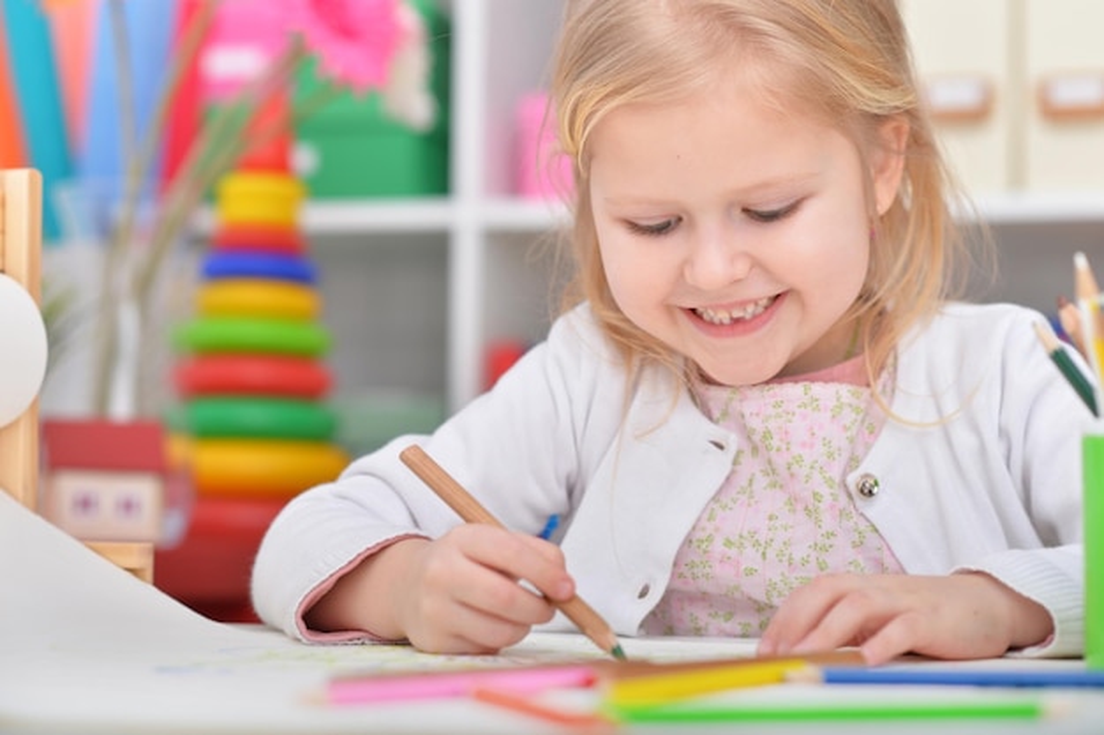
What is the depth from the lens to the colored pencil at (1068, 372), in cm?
104.9
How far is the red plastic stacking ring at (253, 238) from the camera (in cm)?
217.6
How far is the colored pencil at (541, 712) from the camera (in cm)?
86.2
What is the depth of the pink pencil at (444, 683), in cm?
90.9
